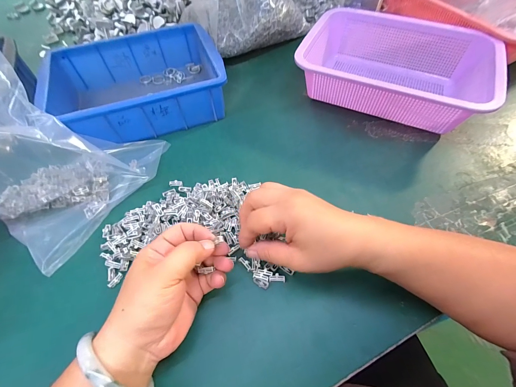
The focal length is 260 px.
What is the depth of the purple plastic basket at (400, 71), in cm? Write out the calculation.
Opposite edges: (297, 49), (507, 92)
Actual span ≈ 33.2 cm
Span in pixels = √((507 − 297)² + (92 − 49)²) = 214 px
Distance = focal length × actual span ÷ span in pixels = 260 × 33.2 ÷ 214 = 40.3 cm
